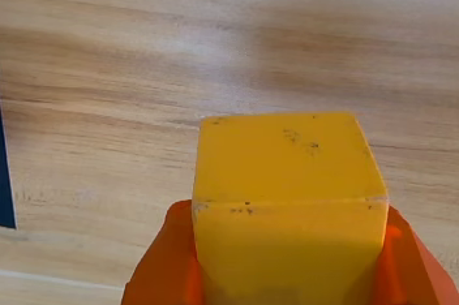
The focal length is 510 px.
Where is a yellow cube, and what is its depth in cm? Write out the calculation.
Position in the image: (291, 198)
Opposite edges: (195, 225), (386, 216)
Apparent size = √((386 - 195)² + (225 - 216)²) = 191 px
True size ≈ 4.2 cm
Depth = focal length · true size / apparent size = 510 · 4.2 / 191 = 11.2 cm
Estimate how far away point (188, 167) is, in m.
0.225
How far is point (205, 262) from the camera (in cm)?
11.8
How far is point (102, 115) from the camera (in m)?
0.216
